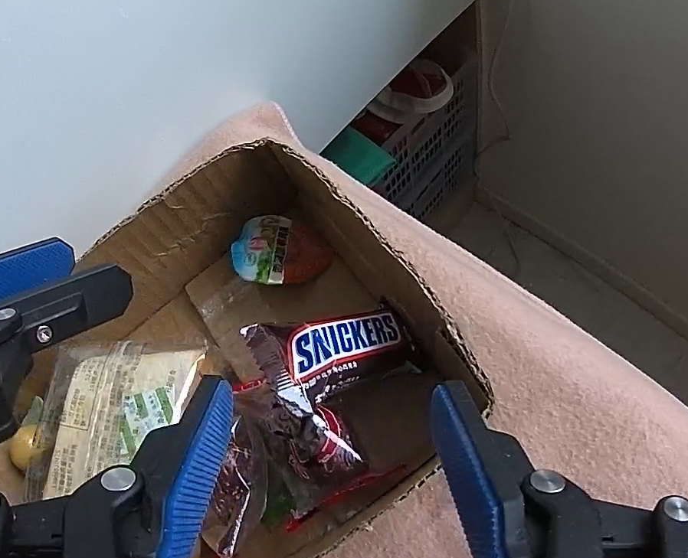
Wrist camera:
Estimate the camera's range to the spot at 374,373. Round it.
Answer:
0.20 meters.
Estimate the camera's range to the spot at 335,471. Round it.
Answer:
0.18 meters.
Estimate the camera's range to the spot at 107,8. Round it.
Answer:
0.21 meters.
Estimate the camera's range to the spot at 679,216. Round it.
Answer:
0.55 meters.
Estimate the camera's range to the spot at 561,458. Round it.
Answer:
0.19 meters.
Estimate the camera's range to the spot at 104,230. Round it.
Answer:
0.30 meters.
